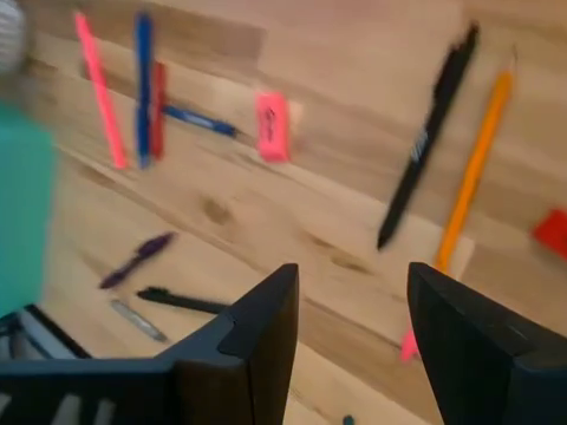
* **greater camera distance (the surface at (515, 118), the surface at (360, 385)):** The surface at (360, 385)
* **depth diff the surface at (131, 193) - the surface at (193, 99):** 64 millimeters
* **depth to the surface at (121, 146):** 402 millimeters
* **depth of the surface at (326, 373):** 297 millimeters
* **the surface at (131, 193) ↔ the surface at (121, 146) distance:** 47 millimeters
